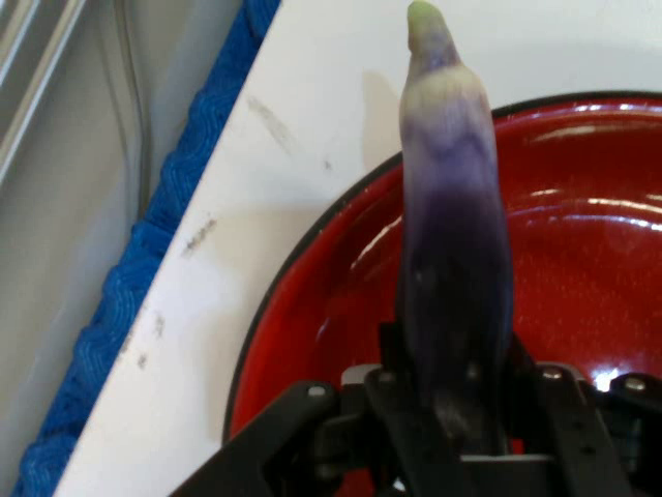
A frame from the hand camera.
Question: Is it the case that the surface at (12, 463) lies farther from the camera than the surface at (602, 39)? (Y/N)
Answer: Y

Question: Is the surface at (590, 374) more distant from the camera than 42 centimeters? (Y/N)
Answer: N

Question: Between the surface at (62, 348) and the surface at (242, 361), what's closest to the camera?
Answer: Closer: the surface at (242, 361)

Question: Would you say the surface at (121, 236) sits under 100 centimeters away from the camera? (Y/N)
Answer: Y

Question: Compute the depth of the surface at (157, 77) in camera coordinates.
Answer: It's about 56 centimeters away.

